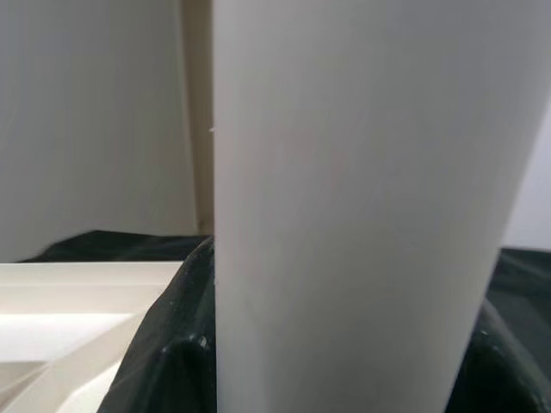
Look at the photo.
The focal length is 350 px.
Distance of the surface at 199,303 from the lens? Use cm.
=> ~6 centimeters
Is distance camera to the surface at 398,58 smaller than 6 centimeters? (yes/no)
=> yes
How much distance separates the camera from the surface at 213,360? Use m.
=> ~0.06 meters
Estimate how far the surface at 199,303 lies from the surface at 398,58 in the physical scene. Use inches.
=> ~2 inches
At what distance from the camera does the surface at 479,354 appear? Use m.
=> ~0.06 meters
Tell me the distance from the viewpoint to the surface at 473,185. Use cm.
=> ~5 centimeters
